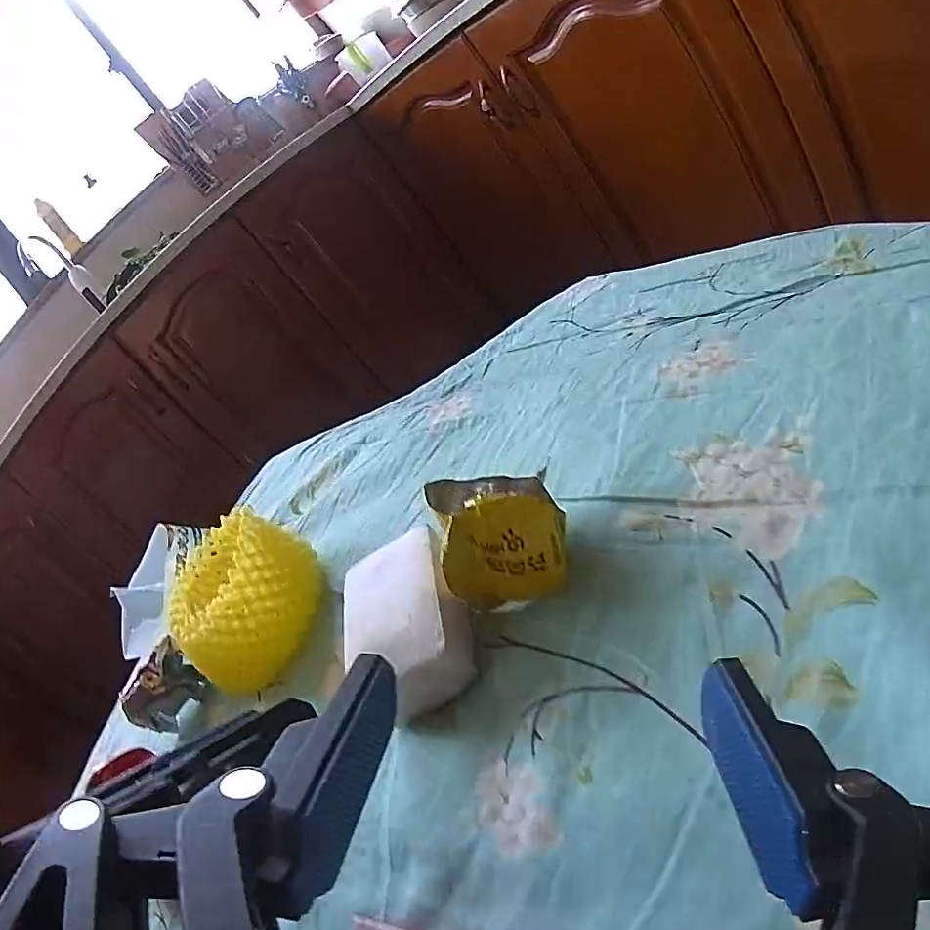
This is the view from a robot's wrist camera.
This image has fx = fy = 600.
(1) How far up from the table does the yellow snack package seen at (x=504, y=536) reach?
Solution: 55 mm
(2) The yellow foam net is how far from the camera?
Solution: 286 mm
